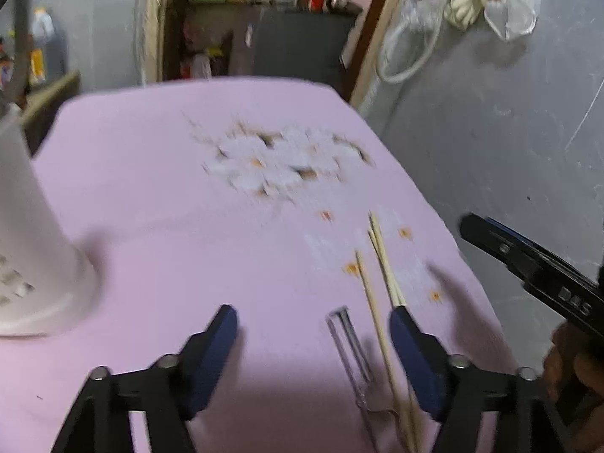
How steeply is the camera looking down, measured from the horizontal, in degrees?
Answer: 47
